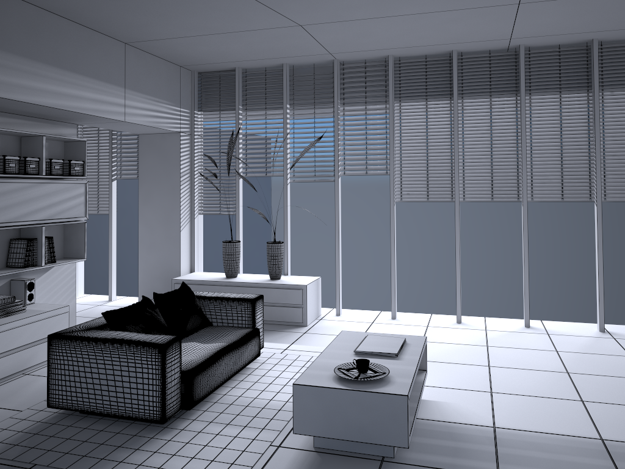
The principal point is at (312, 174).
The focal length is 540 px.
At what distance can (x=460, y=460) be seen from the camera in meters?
2.95

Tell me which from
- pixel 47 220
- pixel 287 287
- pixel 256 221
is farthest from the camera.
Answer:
pixel 256 221

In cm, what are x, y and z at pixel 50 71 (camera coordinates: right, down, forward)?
(-228, -89, 467)

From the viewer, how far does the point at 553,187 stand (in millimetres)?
5850

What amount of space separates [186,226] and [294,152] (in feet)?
5.50

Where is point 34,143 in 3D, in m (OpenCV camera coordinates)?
(-2.60, -0.29, 5.04)

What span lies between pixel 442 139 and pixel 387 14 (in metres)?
1.91

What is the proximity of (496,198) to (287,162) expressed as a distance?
97.5 inches

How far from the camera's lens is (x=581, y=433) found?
3.26 m

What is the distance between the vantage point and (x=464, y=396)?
3865 millimetres

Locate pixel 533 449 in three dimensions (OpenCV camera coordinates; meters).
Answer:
(1.26, 1.57, 3.06)

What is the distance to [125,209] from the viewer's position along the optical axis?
13427mm

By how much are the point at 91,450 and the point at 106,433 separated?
8.5 inches

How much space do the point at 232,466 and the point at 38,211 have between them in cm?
315

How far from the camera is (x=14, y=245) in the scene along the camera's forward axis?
4.91 metres

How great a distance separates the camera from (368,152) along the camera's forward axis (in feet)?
21.1

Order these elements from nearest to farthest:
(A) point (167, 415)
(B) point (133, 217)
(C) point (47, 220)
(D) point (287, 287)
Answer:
(A) point (167, 415) → (C) point (47, 220) → (D) point (287, 287) → (B) point (133, 217)

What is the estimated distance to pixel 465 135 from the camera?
20.2 ft

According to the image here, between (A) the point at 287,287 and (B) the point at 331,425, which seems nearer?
(B) the point at 331,425

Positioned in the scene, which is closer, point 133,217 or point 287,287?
point 287,287

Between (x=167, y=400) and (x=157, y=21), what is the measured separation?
10.8 feet

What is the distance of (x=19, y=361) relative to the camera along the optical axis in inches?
171
